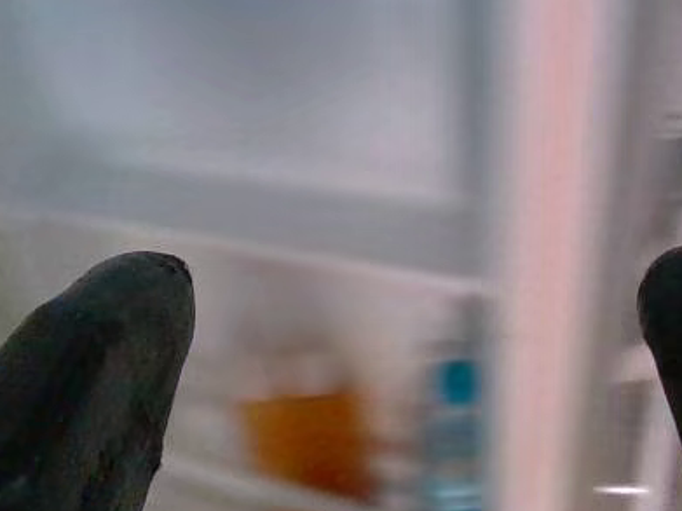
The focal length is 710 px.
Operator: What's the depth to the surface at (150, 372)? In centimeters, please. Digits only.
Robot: 8.4
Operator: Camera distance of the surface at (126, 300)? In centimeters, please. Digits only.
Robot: 8.1
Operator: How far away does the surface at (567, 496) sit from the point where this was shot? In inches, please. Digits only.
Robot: 18.6
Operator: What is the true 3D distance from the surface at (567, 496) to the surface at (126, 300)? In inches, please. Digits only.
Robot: 18.1
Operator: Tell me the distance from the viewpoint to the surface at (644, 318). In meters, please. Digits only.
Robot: 0.099
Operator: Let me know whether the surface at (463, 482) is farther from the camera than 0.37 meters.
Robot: Yes
